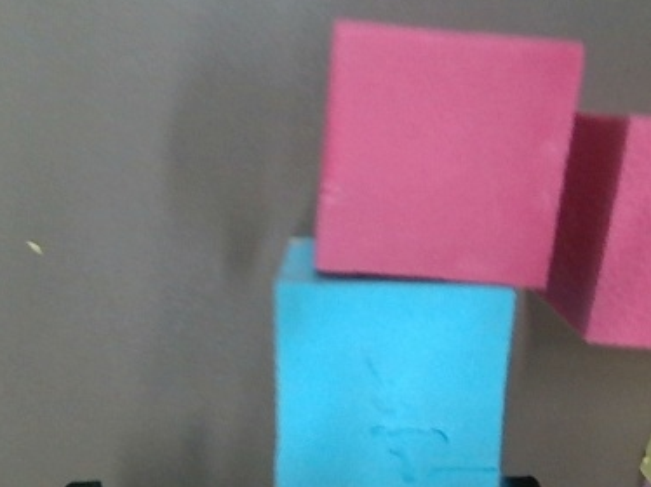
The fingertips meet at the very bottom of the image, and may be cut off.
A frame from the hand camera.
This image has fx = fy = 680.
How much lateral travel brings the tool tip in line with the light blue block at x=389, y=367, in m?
0.020 right
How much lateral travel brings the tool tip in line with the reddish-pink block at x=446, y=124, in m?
0.033 right
